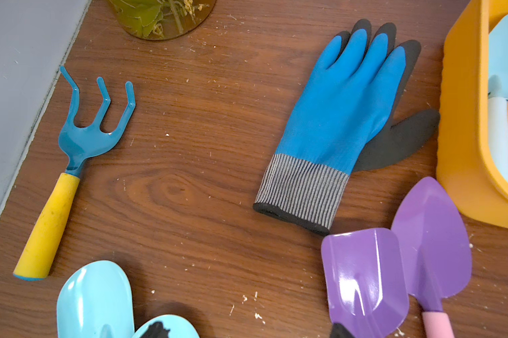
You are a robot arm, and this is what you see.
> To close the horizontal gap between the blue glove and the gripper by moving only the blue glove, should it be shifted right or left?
Left
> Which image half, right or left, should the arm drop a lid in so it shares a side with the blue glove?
Right
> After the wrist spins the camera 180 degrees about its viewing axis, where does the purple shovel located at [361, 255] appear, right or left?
Left
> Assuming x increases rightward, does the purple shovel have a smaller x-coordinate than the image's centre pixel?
No
